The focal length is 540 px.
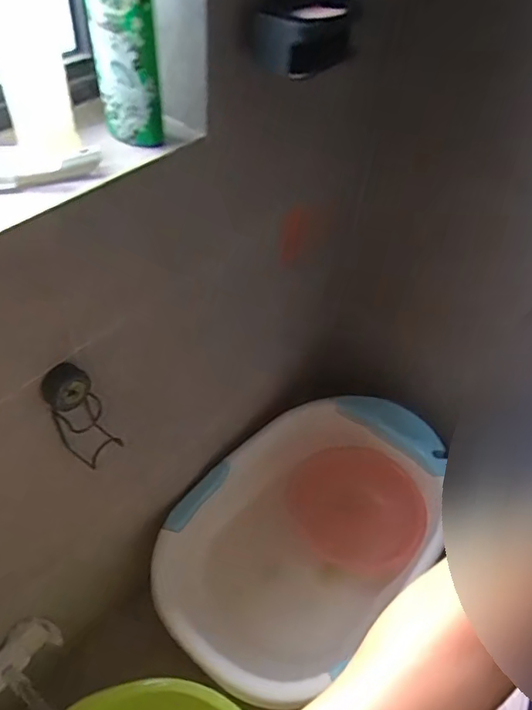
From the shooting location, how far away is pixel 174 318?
1.005 m

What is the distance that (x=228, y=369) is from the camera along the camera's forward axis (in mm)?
1107

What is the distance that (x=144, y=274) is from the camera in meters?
0.942

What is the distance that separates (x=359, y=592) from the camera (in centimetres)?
113.7

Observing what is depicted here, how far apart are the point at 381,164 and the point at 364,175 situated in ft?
0.137

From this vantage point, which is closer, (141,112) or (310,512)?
(141,112)

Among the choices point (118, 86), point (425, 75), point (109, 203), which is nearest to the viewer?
point (118, 86)

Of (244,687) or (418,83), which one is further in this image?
(244,687)

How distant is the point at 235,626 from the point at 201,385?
1.672ft

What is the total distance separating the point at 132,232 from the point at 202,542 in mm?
682

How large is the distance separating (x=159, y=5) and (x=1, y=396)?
1.569 feet

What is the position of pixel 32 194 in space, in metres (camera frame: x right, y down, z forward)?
(-0.244, -0.165, 0.573)

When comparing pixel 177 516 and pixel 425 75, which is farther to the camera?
pixel 177 516

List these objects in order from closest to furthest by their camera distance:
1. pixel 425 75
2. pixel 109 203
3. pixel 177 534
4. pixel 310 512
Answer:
pixel 425 75
pixel 109 203
pixel 177 534
pixel 310 512

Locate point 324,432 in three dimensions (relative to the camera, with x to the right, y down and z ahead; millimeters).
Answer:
(150, 202, 1378)

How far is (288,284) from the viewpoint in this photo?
43.29 inches

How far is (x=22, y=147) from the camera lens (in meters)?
0.594

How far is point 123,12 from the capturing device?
566 millimetres

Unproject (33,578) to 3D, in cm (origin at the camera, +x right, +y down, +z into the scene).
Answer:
(-39.2, 37.9, 88.4)

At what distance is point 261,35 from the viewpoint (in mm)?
651

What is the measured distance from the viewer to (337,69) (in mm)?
705

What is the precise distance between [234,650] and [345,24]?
3.554ft

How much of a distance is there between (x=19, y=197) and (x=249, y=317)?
55.9cm
